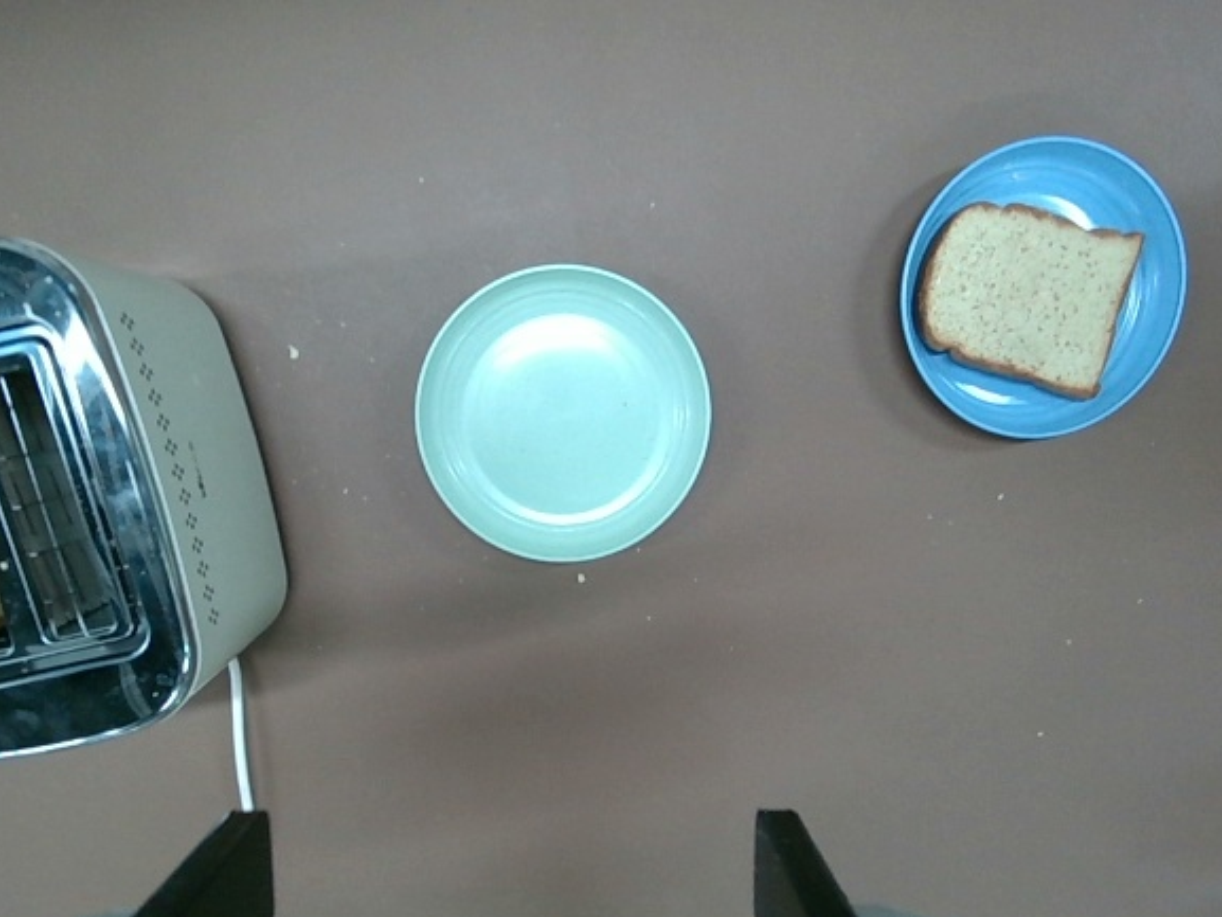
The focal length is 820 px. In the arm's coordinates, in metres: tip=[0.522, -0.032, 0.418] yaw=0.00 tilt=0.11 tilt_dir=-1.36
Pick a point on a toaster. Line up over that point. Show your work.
Toaster: at (79, 382)
Spot straight below the gripper: (539, 492)
Offset right in the picture ≈ -0.212 m
Offset up in the picture ≈ 0.087 m
Picture right, in the arm's axes = (cos(yaw), sin(yaw)) = (cos(0.00), sin(0.00)) = (1.000, 0.000)
Picture up, in the arm's axes = (-sin(yaw), cos(yaw)) = (0.000, 1.000)
Move = offset right × picture right + offset up × picture up = -0.212 × (1.000, 0.000) + 0.087 × (0.000, 1.000) = (-0.212, 0.087) m
New position = tip + move = (0.522, -0.032) + (-0.212, 0.087) = (0.310, 0.055) m
Length of the move = √((-0.212)² + 0.087²) = 0.229 m
Lined up before the move (within 0.02 m)? 0.229 ≥ 0.02, so no
